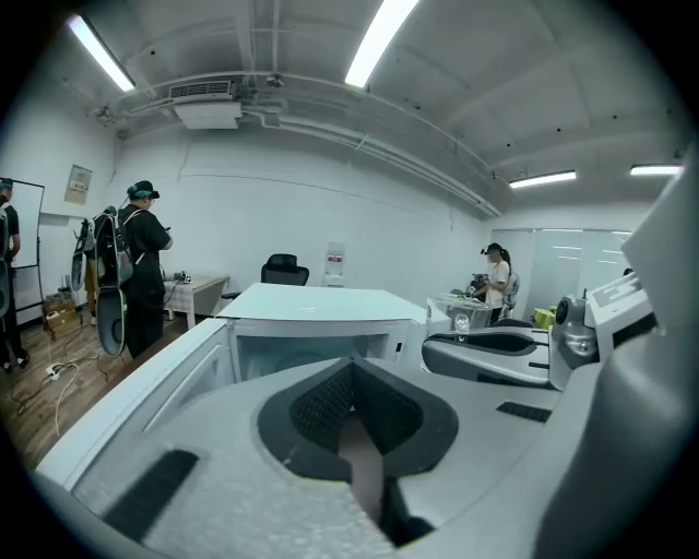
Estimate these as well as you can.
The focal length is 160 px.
pixel (356, 258) depth (from camera) (meters): 2.6
camera depth of pixel (338, 222) (meters): 2.4
lens-to-pixel (411, 361) distance (meters): 0.3
less depth (pixel (436, 260) vs pixel (476, 256)): pixel (436, 260)
pixel (372, 190) camera depth (meters): 2.5
pixel (356, 266) observed depth (meters): 2.6
